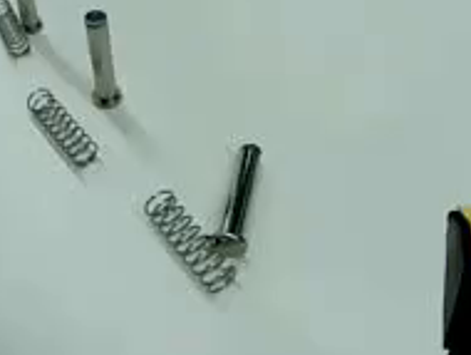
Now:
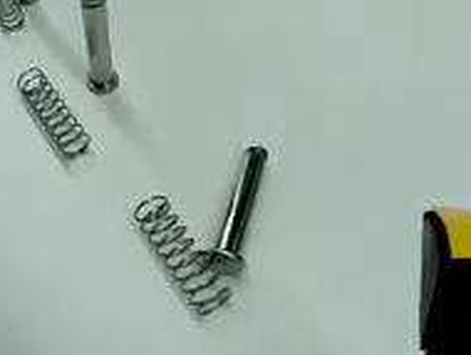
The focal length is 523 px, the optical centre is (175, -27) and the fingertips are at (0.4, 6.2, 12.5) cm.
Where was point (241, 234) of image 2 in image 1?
[242, 220]
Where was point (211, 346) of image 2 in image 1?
[220, 323]
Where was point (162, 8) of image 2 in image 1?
[159, 30]
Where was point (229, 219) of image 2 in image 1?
[229, 208]
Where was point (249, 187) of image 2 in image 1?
[245, 180]
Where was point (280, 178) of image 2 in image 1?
[273, 173]
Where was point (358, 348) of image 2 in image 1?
[362, 324]
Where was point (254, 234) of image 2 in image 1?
[253, 220]
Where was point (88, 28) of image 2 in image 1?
[92, 48]
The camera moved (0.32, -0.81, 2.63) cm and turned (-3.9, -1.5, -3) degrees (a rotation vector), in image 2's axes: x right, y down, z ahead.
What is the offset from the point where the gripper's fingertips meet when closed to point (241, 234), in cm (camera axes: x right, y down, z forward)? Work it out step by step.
In image 1: (242, 220)
Lens distortion: significant, but it mostly cancels in the depth
Corrected for the turn = (242, 220) rotated by (3.9, 1.5, 3) degrees = (242, 182)
Parallax in y = 182 - 234 = -52 px
Pixels from centre = 182 - (-27) = 209 px
Depth = (focal length * move down - pixels from centre * move ahead) / parallax = (523 * (-0.81) - 209 * 2.63) / (-52) = (-423.63 - 549.67) / (-52) = -973.3 / (-52) = 18.7 cm
Right of the camera ~ 2.6 cm
Down from the camera ~ 10.3 cm
Offset = (right, down, depth) - fingertips = (2.6, 10.3, 18.7) - (0.4, 6.2, 12.5) = (2.2, 4.1, 6.2) cm
Between the fingers? no
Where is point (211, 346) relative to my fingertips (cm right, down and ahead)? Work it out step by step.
In image 1: (220, 323)
Lens distortion: too large to triangulate
Estimated depth ~ 15.5 cm
Right of the camera ~ 1.3 cm
Down from the camera ~ 13.5 cm
Offset = (right, down, depth) - fingertips = (1.3, 13.5, 15.5) - (0.4, 6.2, 12.5) = (0.9, 7.3, 3.0) cm
Between the fingers? no
